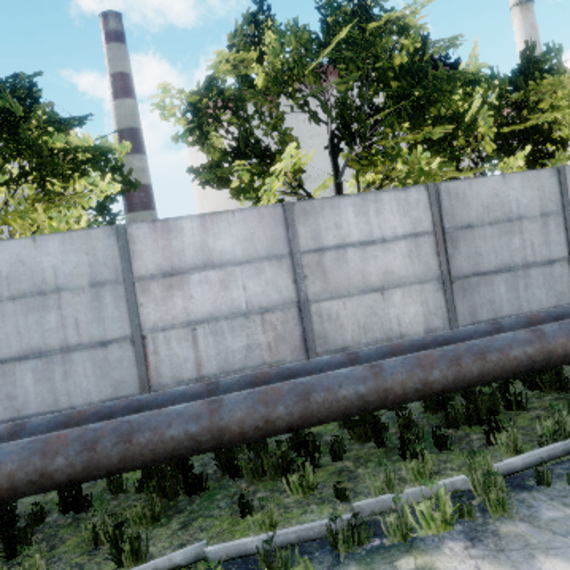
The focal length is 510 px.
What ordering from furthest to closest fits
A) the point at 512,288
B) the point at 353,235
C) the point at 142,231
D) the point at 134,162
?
the point at 134,162 → the point at 512,288 → the point at 353,235 → the point at 142,231

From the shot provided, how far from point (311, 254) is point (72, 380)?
453 cm

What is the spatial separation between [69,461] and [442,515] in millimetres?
3736

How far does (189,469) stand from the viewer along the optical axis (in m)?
6.54

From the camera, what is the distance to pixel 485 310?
10.1m

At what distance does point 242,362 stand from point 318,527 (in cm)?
398

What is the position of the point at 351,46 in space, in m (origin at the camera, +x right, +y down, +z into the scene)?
(1.33, -4.82, 9.94)

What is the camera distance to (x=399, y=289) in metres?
9.67

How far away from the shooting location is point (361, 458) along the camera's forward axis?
6.97 m

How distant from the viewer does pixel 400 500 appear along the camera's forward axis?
5.05 meters

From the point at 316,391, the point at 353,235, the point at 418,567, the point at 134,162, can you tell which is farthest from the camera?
the point at 134,162

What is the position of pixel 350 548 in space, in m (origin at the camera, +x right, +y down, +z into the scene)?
(0.59, 2.41, 4.92)

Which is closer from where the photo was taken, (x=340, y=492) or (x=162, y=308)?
(x=340, y=492)

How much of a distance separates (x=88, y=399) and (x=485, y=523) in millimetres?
5974

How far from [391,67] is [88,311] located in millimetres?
7689

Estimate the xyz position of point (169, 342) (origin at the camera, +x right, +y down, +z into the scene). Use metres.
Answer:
(-1.96, 0.93, 8.54)

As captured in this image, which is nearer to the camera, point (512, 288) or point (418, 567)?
point (418, 567)

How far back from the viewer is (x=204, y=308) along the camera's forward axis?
870 centimetres

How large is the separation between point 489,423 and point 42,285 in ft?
22.6

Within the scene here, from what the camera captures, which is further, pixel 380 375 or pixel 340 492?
pixel 380 375

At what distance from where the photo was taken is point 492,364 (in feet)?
21.9

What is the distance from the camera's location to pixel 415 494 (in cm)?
560

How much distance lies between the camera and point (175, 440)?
5.61 m
